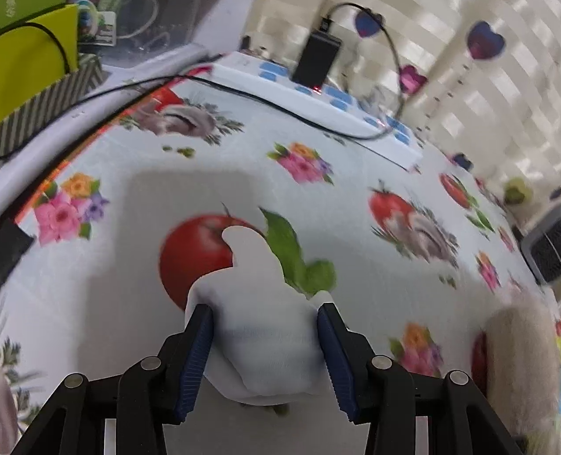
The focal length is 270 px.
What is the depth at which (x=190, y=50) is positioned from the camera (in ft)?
1.095

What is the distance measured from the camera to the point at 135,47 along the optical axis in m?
0.247

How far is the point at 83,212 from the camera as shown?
12.9 cm

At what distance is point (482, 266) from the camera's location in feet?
0.800

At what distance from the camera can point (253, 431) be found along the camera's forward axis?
97 mm

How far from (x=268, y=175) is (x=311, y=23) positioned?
0.951 ft

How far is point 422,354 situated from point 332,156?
0.185m

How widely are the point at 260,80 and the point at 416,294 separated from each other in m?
0.250

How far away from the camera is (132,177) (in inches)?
6.12

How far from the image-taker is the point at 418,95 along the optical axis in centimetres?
34.1

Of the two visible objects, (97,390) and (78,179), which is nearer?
(97,390)

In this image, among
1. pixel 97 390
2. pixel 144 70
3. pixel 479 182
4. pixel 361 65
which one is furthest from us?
pixel 479 182

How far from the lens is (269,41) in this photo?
1.153 feet

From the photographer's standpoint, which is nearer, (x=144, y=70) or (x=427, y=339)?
(x=427, y=339)

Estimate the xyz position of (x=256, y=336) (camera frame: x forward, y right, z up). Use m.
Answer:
(0.101, -0.009, -0.043)

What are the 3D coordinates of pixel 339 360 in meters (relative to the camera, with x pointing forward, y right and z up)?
(0.082, 0.020, -0.044)

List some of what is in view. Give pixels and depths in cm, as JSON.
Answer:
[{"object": "white sock", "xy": [259, 338], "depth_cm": 10.0}]

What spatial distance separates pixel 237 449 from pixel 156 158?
18.3 cm
